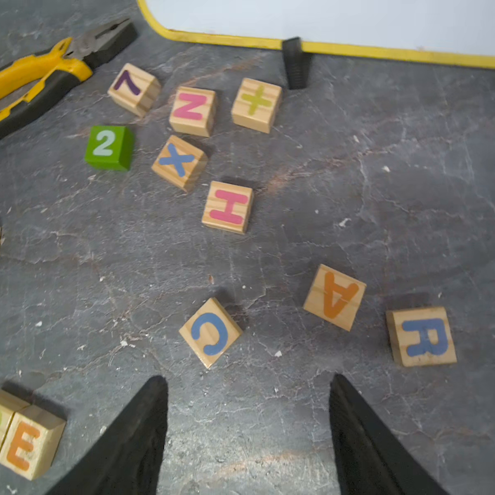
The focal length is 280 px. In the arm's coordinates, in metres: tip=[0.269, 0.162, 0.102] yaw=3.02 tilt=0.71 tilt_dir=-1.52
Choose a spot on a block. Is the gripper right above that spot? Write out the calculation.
Block: at (333, 296)
Where the gripper would land: (271, 355)
Gap right in the image: about 0.041 m
Gap up in the image: about 0.035 m
Image right, in the arm's axes = (cos(yaw), sin(yaw)) = (cos(3.02), sin(3.02)) = (-0.993, 0.121)
Image up, in the arm's axes = (-sin(yaw), cos(yaw)) = (-0.121, -0.993)
Move = gap right * image right + gap up * image up = 0.041 * (-0.993, 0.121) + 0.035 * (-0.121, -0.993) = (-0.045, -0.030) m
New position = tip + move = (0.269, 0.162) + (-0.045, -0.030) = (0.224, 0.132) m
Distance to move = sqrt((-0.045)^2 + (-0.030)^2) = 0.054 m
Lined up (within 0.02 m)? 0.054 >= 0.02, so no
